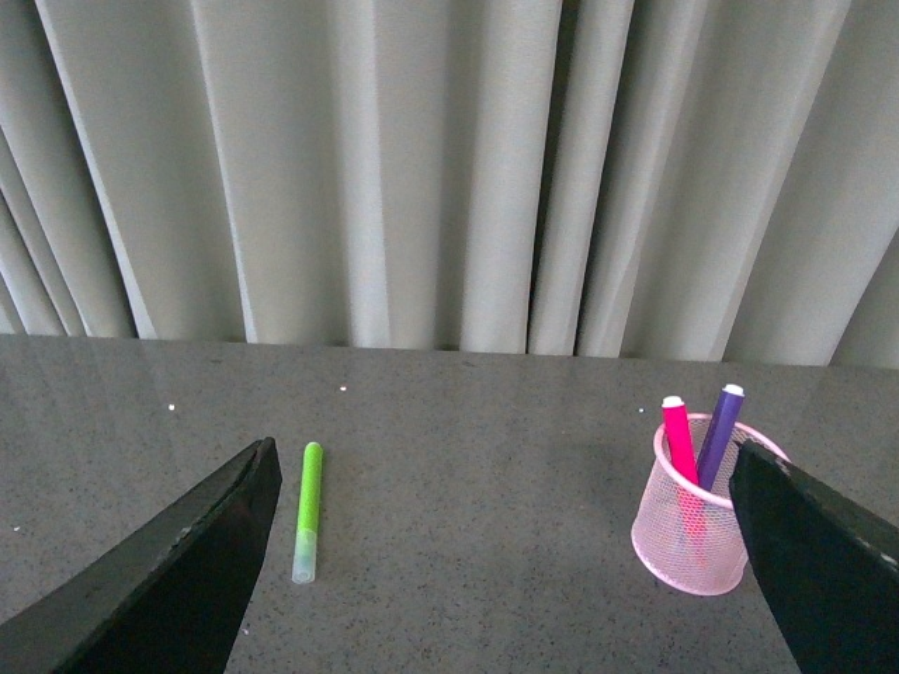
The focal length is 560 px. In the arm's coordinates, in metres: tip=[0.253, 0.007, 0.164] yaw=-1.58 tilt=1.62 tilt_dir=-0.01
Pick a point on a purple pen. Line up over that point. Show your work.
Purple pen: pixel (725, 414)
Going straight down, the gripper lands: below the picture
Error right in the picture ≈ 0.187 m
Error up in the picture ≈ 0.241 m
Picture right, in the arm's axes = (cos(yaw), sin(yaw)) = (cos(-1.58), sin(-1.58)) = (-0.009, -1.000)
Picture up, in the arm's axes = (-sin(yaw), cos(yaw)) = (1.000, -0.009)
Move = error right * picture right + error up * picture up = 0.187 * (-0.009, -1.000) + 0.241 * (1.000, -0.009) = (0.239, -0.189) m
New position = tip + move = (0.253, 0.007) + (0.239, -0.189) = (0.492, -0.182) m
Length of the move = sqrt(0.239^2 + (-0.189)^2) = 0.305 m
Lined up already (within 0.02 m)? 0.305 >= 0.02, so no
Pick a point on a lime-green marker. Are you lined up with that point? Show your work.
Lime-green marker: pixel (311, 485)
Going straight down, the gripper lands: below the picture
Error right in the picture ≈ -0.113 m
Error up in the picture ≈ 0.270 m
Picture right, in the arm's axes = (cos(yaw), sin(yaw)) = (cos(-1.58), sin(-1.58)) = (-0.009, -1.000)
Picture up, in the arm's axes = (-sin(yaw), cos(yaw)) = (1.000, -0.009)
Move = error right * picture right + error up * picture up = -0.113 * (-0.009, -1.000) + 0.270 * (1.000, -0.009) = (0.271, 0.111) m
New position = tip + move = (0.253, 0.007) + (0.271, 0.111) = (0.524, 0.118) m
Length of the move = sqrt(0.271^2 + 0.111^2) = 0.293 m
Lined up (within 0.02 m)? 0.293 >= 0.02, so no
